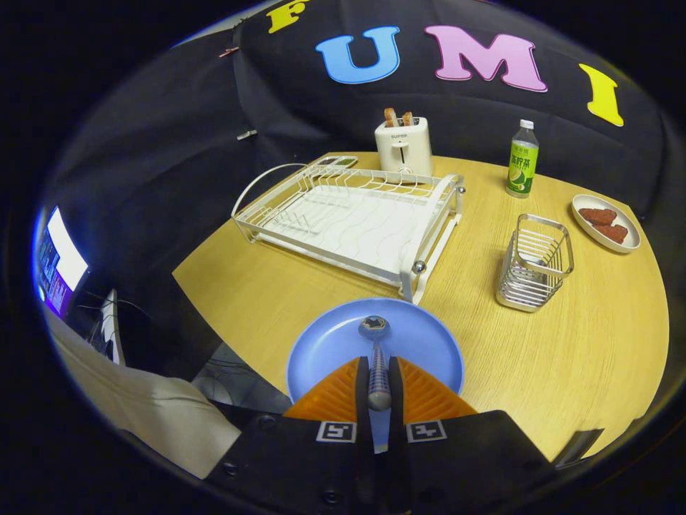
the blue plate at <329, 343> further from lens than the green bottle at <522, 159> no
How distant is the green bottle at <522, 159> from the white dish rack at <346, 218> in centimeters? Estimated: 39.8 centimeters.
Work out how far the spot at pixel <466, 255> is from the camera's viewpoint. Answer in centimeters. The camera is 33.0 centimeters from the spot at pixel <466, 255>.
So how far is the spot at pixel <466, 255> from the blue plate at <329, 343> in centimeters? Close to 25.3 centimeters.
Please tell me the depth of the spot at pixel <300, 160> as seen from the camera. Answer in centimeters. Estimated at 101.7 centimeters.
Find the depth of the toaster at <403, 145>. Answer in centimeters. 42.8 centimeters from the camera.
